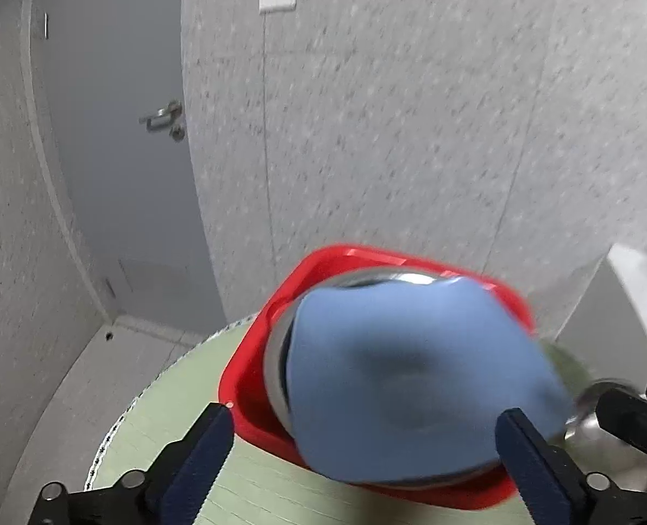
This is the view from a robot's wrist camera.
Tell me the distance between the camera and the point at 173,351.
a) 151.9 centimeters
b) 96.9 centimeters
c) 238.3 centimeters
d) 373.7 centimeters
a
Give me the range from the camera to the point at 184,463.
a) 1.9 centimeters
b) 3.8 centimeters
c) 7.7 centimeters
c
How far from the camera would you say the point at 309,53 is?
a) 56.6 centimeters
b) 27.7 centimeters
a
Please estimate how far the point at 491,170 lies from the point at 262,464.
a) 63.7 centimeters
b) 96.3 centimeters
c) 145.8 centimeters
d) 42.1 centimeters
a
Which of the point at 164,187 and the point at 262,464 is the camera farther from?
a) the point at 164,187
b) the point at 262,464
a
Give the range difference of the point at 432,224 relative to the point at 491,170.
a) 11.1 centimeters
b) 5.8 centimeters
a
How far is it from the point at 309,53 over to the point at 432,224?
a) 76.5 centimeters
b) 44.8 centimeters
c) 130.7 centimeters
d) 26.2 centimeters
b
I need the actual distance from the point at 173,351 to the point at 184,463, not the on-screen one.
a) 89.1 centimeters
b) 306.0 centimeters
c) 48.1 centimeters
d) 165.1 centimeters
d
